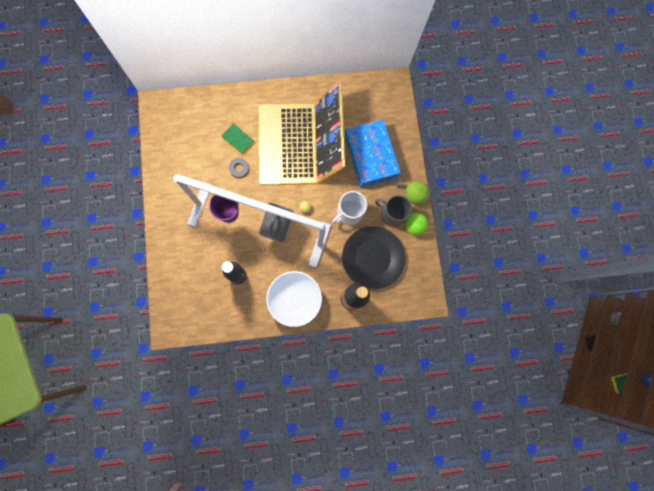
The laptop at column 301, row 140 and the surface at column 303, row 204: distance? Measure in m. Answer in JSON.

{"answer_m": 0.25}

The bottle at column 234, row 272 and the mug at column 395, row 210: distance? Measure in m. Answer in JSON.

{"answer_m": 0.61}

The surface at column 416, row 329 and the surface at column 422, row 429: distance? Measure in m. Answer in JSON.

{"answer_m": 0.51}

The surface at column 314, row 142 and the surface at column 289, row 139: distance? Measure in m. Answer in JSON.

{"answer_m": 0.09}

